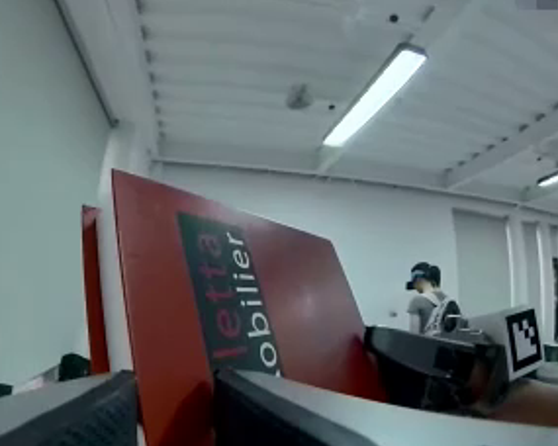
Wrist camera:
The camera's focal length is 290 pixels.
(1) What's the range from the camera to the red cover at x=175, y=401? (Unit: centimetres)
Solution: 9.1 centimetres.
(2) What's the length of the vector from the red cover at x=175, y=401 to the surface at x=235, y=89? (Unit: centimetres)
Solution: 262.2 centimetres.
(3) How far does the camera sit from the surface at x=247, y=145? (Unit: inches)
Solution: 132.0 inches.
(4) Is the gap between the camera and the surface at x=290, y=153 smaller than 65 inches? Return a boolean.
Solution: False
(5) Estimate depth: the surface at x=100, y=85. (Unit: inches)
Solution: 65.9 inches.
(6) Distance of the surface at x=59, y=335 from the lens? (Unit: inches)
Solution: 52.0 inches.
